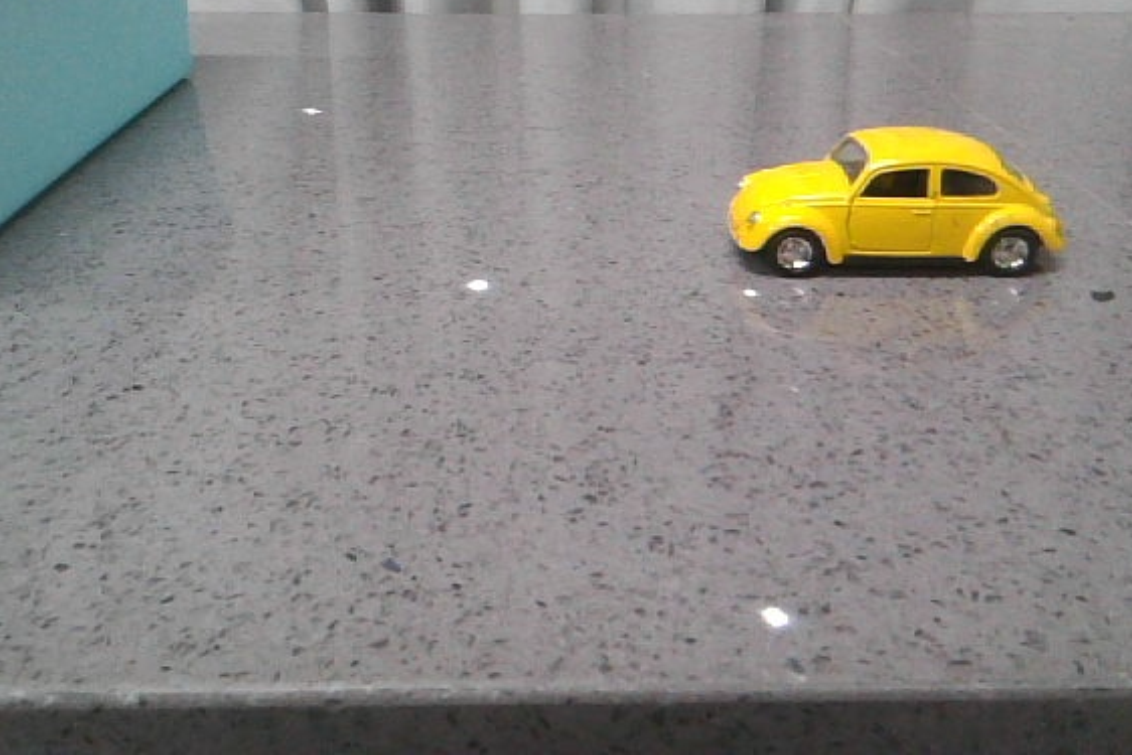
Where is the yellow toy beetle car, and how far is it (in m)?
(911, 192), 0.313 m
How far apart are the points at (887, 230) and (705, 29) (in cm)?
47.4
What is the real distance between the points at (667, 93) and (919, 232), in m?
0.50
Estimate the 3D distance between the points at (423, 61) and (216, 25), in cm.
15.8
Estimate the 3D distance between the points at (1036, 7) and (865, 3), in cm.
14.9
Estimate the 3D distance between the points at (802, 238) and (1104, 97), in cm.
60.1
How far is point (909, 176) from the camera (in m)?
0.31
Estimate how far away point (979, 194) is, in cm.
31.4
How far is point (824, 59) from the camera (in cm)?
76.2
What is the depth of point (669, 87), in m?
0.79
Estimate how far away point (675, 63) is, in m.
0.78
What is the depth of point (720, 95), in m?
0.77
